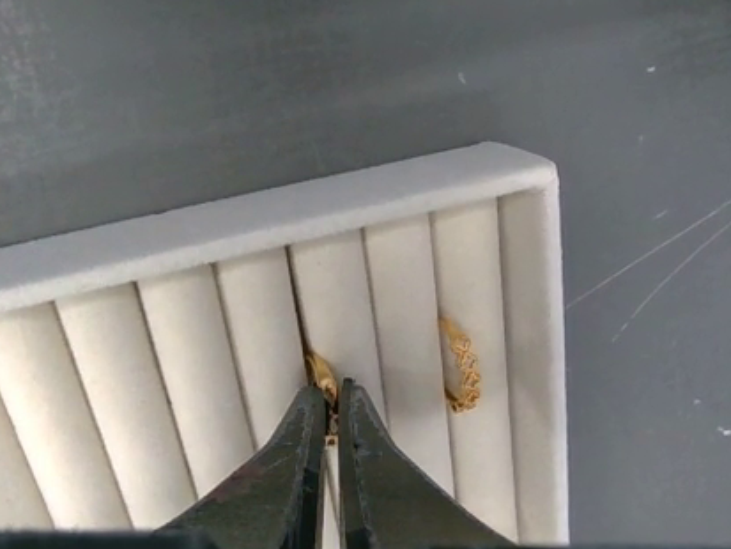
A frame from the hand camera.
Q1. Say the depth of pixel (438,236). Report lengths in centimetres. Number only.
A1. 14.6

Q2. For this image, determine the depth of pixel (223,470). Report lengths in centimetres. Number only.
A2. 14.7

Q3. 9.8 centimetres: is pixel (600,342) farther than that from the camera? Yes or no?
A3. Yes

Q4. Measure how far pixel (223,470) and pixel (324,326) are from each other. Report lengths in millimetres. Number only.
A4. 39

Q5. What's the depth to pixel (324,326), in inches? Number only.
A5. 5.7

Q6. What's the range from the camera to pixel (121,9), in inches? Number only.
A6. 5.1

